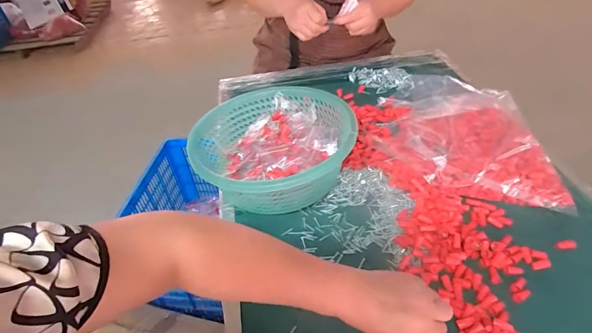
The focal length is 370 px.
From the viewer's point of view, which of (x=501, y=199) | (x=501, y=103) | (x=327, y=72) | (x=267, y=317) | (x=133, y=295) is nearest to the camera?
(x=133, y=295)

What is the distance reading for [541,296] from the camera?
473mm

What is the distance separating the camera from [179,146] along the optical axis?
1.599m

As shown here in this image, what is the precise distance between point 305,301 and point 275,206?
0.665ft

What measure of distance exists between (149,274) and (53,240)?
0.091m

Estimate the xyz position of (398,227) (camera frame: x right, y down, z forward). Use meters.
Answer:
(0.158, 0.093, 0.570)

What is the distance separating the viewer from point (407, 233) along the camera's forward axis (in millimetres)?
553

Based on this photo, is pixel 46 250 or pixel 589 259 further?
pixel 589 259

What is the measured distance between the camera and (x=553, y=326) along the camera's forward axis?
0.444 meters

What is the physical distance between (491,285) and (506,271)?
33 millimetres

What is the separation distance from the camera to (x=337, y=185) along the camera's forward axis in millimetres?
646

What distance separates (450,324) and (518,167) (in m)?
0.294

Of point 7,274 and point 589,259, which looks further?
point 589,259

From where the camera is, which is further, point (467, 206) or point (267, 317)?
point (467, 206)

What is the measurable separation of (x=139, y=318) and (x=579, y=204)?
3.758 feet

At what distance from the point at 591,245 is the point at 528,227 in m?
0.080

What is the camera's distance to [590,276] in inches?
19.55

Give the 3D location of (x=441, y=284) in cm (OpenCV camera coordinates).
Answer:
(19.4, 15.7, 49.3)

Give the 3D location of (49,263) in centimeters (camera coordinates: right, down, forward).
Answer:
(-17.3, 6.8, 25.9)

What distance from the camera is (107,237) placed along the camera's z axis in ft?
1.069

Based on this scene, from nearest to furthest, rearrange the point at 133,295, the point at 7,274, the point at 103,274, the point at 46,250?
the point at 7,274 < the point at 46,250 < the point at 103,274 < the point at 133,295

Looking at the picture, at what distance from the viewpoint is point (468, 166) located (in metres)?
0.624

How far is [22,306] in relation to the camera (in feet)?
0.783
